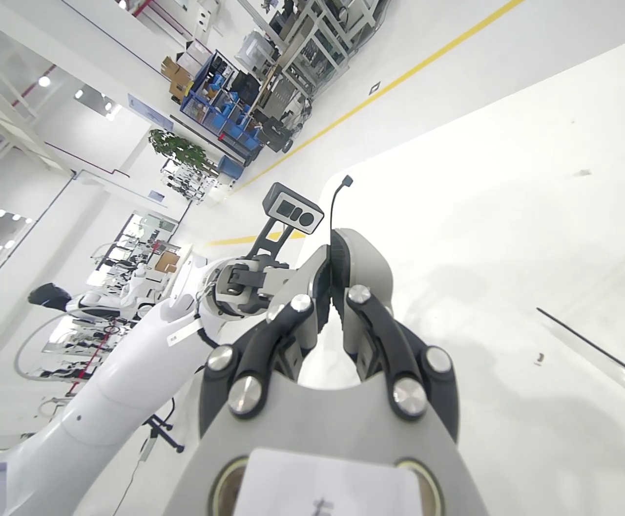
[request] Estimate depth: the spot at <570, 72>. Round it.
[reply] roughly 30 centimeters
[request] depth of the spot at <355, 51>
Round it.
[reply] roughly 319 centimeters
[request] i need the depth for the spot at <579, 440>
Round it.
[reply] roughly 17 centimeters
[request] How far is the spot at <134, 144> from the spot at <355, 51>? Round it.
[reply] roughly 562 centimeters
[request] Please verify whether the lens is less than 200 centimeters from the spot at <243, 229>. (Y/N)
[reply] N
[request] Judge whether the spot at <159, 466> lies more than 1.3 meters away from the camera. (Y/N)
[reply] Y
